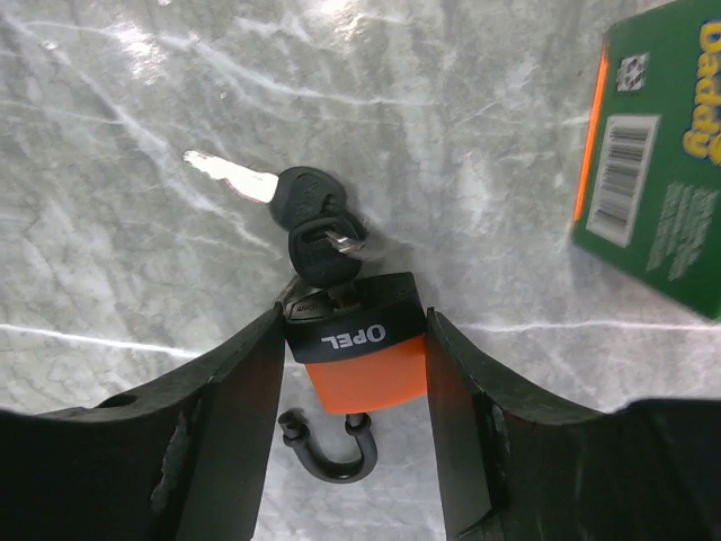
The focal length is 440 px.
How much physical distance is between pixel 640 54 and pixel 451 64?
5.2cm

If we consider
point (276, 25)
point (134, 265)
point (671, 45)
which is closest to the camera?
point (671, 45)

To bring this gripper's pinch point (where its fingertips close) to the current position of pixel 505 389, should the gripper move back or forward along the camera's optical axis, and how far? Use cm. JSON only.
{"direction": "back", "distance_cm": 6.7}

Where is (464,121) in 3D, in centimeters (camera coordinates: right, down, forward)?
(3.1, -4.8, 14.3)

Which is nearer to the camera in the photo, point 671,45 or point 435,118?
point 671,45

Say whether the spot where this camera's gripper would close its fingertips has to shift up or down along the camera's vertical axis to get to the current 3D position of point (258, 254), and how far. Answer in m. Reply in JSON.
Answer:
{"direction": "up", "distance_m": 0.023}

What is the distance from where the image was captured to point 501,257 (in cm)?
15.9

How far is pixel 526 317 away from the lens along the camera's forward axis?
0.17 metres

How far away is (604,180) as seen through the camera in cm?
13.7

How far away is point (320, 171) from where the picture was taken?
144 millimetres

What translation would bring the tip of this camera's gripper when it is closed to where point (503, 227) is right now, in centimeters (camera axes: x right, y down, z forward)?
(5.2, -3.3, 0.6)

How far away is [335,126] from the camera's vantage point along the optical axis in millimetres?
142

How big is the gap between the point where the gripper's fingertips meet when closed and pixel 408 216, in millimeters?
41

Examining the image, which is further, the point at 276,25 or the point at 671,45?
the point at 276,25

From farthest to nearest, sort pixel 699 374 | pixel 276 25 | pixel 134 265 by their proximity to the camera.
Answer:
pixel 699 374 > pixel 134 265 > pixel 276 25

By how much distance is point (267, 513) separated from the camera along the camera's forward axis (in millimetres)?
79

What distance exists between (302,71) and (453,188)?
6.1 cm

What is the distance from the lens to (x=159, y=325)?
163mm

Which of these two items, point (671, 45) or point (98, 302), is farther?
point (98, 302)

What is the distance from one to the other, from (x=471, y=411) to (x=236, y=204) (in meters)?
0.11

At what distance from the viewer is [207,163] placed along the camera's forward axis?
0.14 metres

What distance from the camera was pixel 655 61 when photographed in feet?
0.38

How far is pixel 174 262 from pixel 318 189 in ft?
0.19

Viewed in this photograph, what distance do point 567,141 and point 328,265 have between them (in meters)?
0.09

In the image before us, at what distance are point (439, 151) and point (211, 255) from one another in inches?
3.39

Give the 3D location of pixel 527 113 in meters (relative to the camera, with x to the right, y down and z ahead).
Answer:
(0.052, -0.050, 0.143)

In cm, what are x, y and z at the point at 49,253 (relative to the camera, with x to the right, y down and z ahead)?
(-11.1, -0.5, 15.2)
